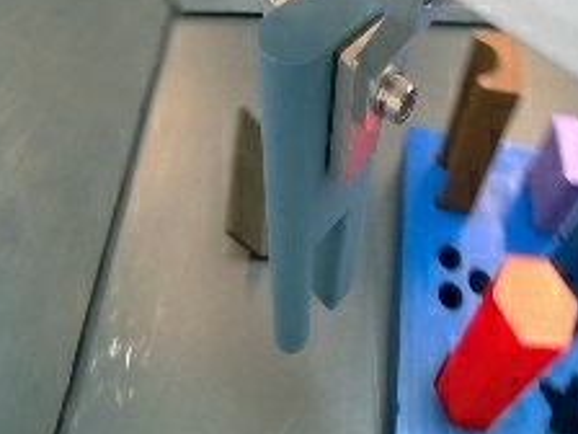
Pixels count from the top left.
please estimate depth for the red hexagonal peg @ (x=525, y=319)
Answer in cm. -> about 19.0 cm
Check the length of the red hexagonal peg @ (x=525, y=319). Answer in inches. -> about 4.0 in
